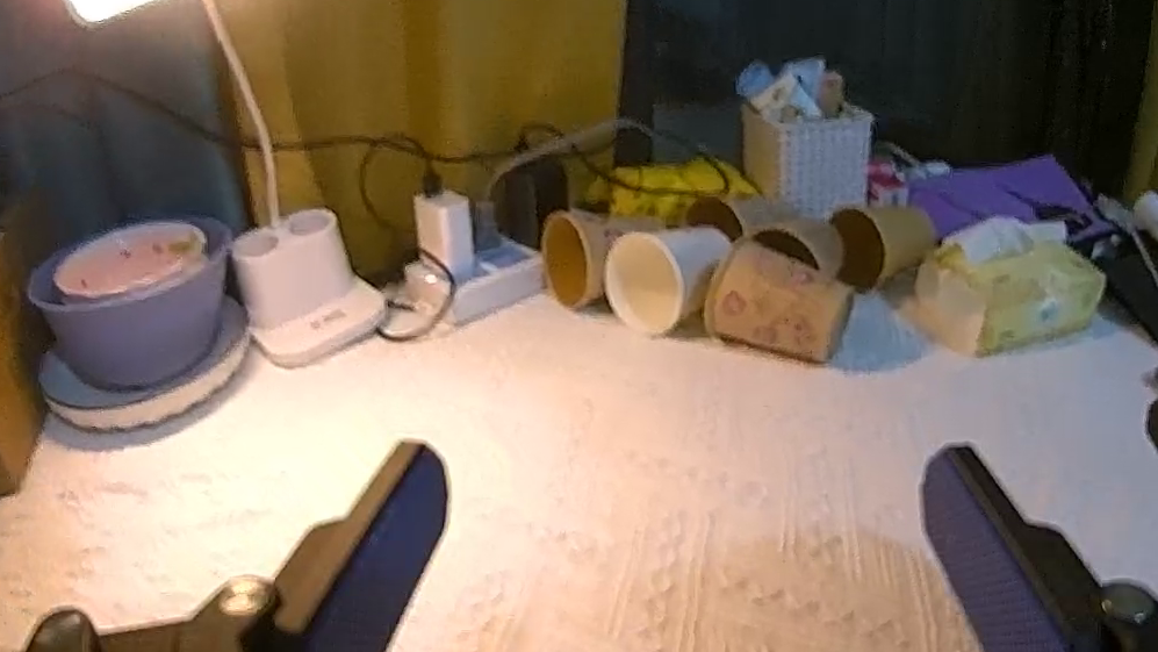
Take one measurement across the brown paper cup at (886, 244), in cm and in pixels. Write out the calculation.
Physical span ≈ 5.8 cm
Edge pixels: (881, 206), (891, 278)
Span in pixels = sqrt((891 - 881)^2 + (278 - 206)^2) = 73 px
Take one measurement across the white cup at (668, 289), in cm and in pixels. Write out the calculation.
Physical span ≈ 7.2 cm
Edge pixels: (668, 230), (668, 332)
Span in pixels = 332 - 230 = 102 px
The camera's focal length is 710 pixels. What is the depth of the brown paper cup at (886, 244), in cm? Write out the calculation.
Distance from the camera = focal length * physical span / span in pixels = 710 * 5.8 / 73 = 56.4 cm
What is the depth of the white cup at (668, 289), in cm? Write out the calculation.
Distance from the camera = focal length * physical span / span in pixels = 710 * 7.2 / 102 = 50.1 cm
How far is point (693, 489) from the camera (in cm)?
36.1
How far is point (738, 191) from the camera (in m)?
0.634
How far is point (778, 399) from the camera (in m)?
0.437
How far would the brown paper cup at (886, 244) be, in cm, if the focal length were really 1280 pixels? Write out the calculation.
Distance from the camera = focal length * physical span / span in pixels = 1280 * 5.8 / 73 = 101.7 cm
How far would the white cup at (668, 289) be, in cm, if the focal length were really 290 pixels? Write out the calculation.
Distance from the camera = focal length * physical span / span in pixels = 290 * 7.2 / 102 = 20.5 cm
